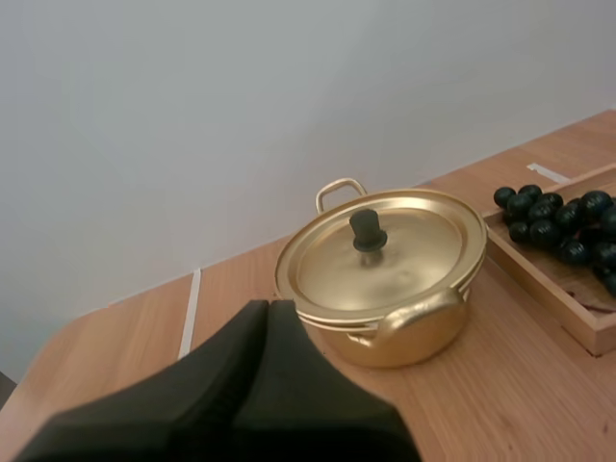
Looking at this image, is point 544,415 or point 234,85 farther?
point 234,85

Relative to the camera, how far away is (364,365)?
0.290 meters

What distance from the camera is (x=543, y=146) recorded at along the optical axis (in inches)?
19.18

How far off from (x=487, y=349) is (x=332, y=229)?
162mm

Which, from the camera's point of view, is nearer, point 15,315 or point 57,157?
point 57,157

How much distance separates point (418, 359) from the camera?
27.5cm

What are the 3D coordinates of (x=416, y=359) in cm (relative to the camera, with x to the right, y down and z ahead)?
(7.4, 9.5, 27.4)

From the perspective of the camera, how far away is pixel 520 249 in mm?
335

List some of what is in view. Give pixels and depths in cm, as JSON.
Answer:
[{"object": "black knob", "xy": [366, 232], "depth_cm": 28.9}, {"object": "wooden tray", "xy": [568, 299], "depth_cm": 25.7}, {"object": "gold pot", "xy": [385, 279], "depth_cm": 26.5}]

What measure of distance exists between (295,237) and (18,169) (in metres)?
0.334

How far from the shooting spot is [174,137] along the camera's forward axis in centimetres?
43.3

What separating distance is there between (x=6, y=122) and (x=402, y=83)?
1.452 feet

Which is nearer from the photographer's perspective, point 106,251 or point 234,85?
point 234,85

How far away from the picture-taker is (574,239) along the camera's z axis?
28.2 cm

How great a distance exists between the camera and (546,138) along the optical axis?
0.502 m

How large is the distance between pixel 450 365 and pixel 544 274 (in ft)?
0.327

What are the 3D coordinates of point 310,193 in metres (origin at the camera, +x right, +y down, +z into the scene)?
(-0.006, -0.048, 0.497)

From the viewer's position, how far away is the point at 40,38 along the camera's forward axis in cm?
36.7
